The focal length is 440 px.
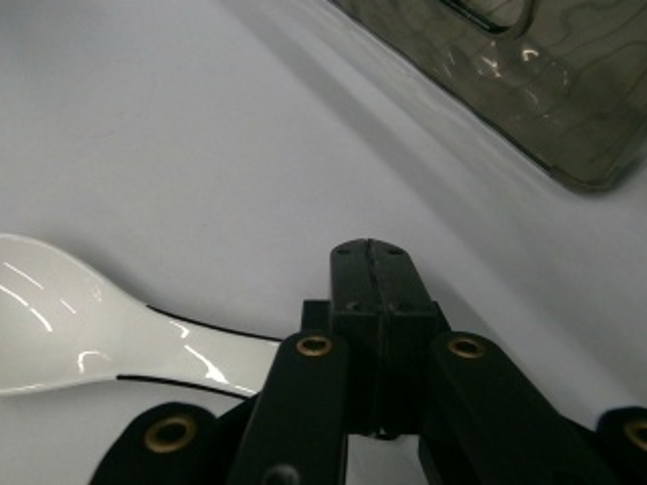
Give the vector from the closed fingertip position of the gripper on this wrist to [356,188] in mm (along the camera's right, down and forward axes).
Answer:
(2, -22, 16)

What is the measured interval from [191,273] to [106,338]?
0.028 metres

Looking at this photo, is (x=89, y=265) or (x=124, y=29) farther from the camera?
(x=124, y=29)

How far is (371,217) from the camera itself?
0.405 ft

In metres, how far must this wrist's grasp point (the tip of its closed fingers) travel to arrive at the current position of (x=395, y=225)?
0.018

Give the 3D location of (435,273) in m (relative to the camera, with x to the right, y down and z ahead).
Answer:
(0.029, 0.008, 0.113)

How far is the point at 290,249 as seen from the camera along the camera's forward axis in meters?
0.124

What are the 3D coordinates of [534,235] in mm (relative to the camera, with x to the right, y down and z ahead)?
(54, -2, 112)

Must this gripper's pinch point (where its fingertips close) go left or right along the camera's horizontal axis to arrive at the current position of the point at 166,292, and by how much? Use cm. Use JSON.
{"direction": "left", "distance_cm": 5.3}

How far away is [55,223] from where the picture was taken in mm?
144

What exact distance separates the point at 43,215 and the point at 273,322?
0.092m

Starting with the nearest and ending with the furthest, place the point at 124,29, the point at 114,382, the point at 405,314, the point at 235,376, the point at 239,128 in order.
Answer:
the point at 405,314 → the point at 235,376 → the point at 114,382 → the point at 239,128 → the point at 124,29

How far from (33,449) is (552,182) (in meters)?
0.153

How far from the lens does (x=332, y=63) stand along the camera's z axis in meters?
0.152

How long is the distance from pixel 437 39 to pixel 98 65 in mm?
134

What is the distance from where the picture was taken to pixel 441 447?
2.58 inches

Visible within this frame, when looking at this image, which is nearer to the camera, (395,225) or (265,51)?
(395,225)

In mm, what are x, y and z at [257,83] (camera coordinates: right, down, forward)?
(-23, -56, 154)

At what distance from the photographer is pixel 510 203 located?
0.384 ft

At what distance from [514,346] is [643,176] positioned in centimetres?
5.9

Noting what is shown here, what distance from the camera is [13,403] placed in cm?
11.9

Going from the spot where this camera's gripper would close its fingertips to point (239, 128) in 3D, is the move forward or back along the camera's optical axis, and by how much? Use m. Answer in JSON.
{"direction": "forward", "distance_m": 0.034}

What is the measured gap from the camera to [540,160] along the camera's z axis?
12.0 centimetres

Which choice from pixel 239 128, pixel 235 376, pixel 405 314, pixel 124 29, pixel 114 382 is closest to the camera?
pixel 405 314

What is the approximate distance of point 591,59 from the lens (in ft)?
0.297

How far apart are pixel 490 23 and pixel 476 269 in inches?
2.37
